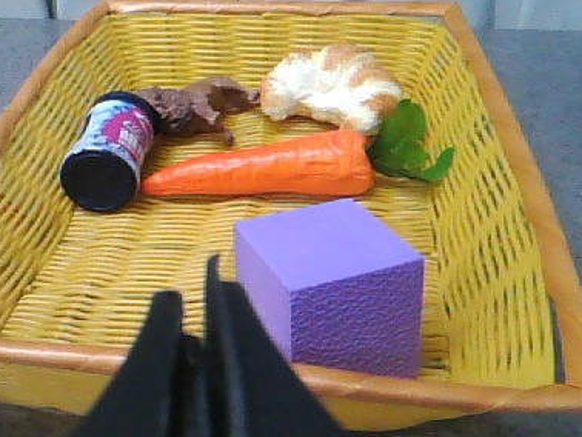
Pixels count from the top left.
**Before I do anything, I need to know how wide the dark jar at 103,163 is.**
4.0 cm wide.

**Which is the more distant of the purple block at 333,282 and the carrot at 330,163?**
I think the carrot.

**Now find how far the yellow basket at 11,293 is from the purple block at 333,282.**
About 17.8 cm apart.

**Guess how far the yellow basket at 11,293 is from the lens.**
Its depth is about 38.9 cm.

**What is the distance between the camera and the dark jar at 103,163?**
I'd say 44.2 cm.

